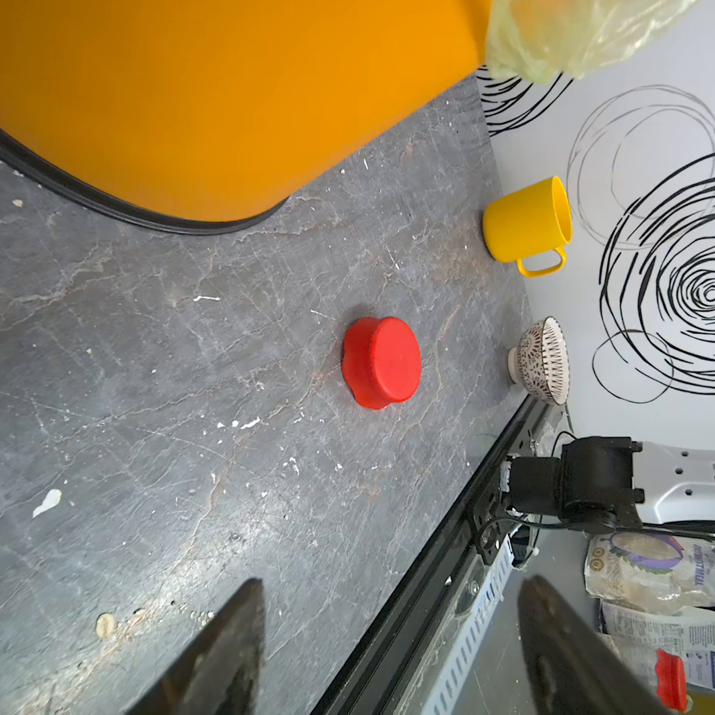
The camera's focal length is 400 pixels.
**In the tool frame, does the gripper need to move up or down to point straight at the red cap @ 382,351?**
down

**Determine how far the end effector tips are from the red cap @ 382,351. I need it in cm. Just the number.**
21.7

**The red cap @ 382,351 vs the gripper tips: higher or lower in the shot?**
higher

